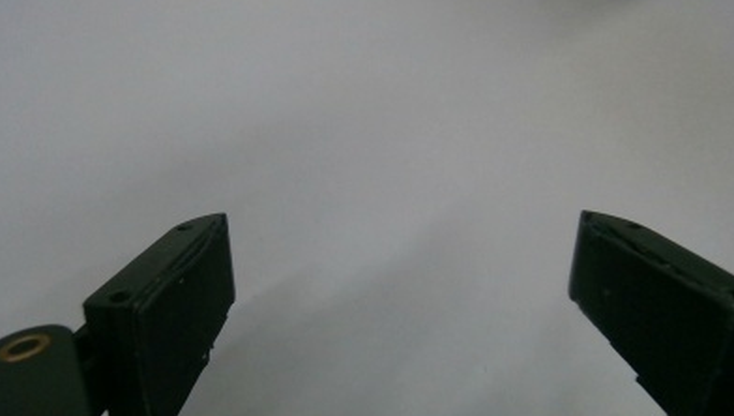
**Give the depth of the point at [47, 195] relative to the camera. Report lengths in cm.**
Looks like 12.5 cm.

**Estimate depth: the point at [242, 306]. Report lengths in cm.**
Around 11.6 cm.

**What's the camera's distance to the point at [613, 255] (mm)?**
Looks like 81 mm.

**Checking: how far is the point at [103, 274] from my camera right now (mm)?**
115 mm or so.

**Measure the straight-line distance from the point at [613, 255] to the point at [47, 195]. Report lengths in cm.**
That's roughly 15.7 cm.

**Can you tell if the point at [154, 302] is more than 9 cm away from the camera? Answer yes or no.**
No.

